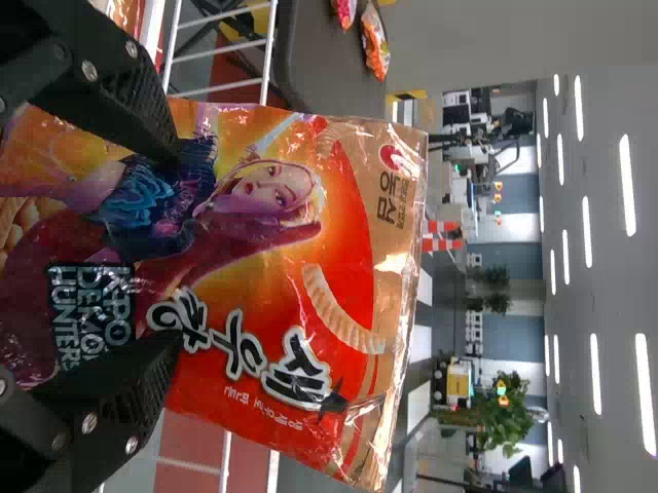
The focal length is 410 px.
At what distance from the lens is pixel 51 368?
0.153 metres

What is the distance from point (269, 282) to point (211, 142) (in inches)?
2.69

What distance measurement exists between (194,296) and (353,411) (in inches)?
2.99

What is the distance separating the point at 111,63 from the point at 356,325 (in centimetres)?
12.1

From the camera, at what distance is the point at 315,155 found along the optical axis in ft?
0.554

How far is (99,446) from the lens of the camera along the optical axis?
0.104m

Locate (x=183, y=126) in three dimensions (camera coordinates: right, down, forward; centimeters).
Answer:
(-6.5, -5.1, 17.6)

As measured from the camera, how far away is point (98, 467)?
0.104m

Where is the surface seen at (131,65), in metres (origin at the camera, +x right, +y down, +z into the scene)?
(-0.065, -0.058, 0.129)

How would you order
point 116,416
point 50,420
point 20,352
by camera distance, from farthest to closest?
point 20,352
point 116,416
point 50,420

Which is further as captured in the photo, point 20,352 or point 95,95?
point 20,352

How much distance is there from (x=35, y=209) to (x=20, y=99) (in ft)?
0.297

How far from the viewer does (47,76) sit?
0.097m

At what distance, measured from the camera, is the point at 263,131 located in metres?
0.173

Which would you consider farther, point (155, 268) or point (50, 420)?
point (155, 268)

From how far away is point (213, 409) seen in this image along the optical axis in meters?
0.160

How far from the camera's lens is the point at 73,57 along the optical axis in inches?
4.14

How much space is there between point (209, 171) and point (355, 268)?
0.074m

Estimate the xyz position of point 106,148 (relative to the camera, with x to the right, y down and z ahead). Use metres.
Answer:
(-0.094, -0.040, 0.166)

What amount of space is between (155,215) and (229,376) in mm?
71

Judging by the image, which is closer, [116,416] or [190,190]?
[116,416]

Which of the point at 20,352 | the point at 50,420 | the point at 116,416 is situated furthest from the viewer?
the point at 20,352

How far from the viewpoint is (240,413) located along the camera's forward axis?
0.517 feet
